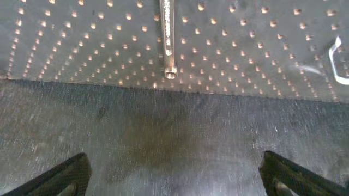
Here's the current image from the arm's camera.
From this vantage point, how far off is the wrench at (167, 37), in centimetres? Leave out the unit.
18.2

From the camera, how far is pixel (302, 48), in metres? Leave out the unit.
0.176

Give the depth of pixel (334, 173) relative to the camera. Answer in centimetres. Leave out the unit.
22.7

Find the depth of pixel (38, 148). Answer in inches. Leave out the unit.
9.8

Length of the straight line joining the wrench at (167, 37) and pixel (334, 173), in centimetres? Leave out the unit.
27.2

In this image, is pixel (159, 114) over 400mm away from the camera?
No.

